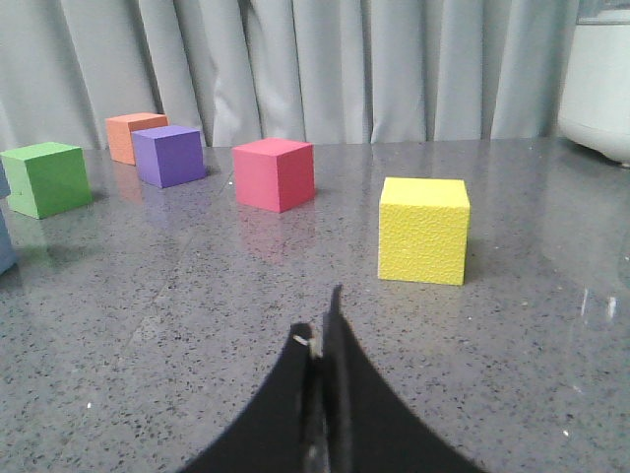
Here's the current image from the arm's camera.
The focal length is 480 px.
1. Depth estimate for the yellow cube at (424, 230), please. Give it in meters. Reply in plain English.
The yellow cube at (424, 230) is at a depth of 0.332 meters.
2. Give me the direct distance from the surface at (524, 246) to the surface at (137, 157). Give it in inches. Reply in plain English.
The estimated distance from the surface at (137, 157) to the surface at (524, 246) is 17.7 inches.
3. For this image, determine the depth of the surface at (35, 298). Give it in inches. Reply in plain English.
The surface at (35, 298) lies at roughly 13.6 inches from the camera.
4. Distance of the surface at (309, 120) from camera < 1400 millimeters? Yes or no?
yes
